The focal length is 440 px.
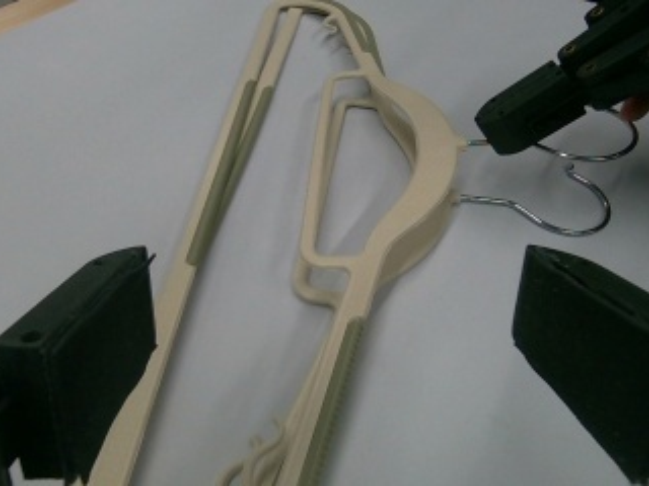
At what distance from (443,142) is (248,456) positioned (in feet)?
0.572

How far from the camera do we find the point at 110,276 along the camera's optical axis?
78 millimetres

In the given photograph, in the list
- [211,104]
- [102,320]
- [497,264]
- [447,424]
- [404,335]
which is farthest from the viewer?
[211,104]

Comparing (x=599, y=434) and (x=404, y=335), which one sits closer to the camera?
(x=599, y=434)

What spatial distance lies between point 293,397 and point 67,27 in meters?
0.351

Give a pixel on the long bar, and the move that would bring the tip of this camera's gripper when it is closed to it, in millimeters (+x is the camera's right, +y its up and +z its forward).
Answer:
[203, 233], offset (-59, 12, 96)

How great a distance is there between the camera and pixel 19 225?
0.212 metres

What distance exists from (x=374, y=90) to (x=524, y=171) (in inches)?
4.01

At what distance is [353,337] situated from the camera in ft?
0.589

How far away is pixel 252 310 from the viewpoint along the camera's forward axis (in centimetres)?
19.0

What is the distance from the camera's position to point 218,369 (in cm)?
17.2

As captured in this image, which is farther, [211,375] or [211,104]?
[211,104]

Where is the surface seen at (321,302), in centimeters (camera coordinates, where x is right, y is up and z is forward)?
(-0.2, -2.6, 19.4)

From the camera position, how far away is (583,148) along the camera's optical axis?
0.270 m

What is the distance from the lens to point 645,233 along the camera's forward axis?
231 mm

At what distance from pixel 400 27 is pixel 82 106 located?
0.247 meters

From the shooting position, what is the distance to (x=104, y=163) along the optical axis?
24.3 centimetres

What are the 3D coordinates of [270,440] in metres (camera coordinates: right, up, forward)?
(-0.019, -0.070, 0.155)
